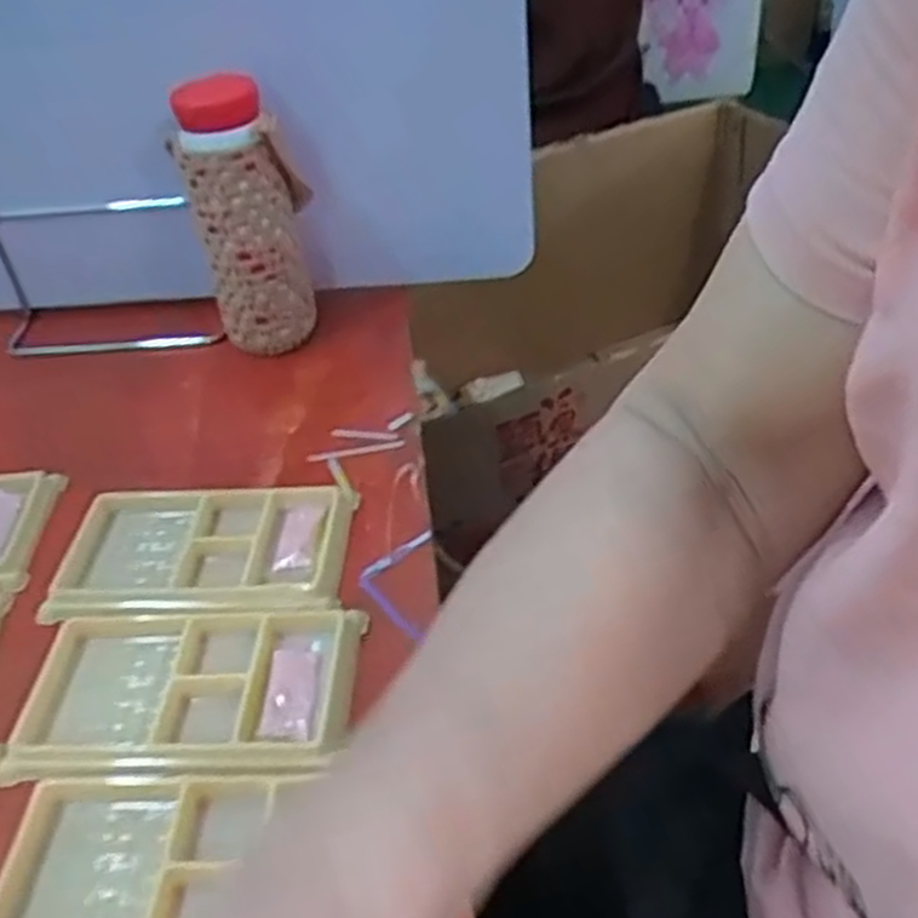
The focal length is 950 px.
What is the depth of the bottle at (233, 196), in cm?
55.8
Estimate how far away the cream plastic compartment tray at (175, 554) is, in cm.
45.5
